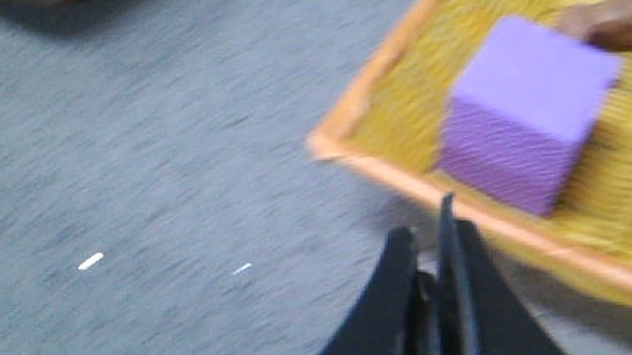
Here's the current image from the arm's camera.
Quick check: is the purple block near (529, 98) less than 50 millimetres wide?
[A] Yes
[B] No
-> [B] No
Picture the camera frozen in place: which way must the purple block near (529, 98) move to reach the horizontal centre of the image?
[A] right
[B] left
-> [B] left
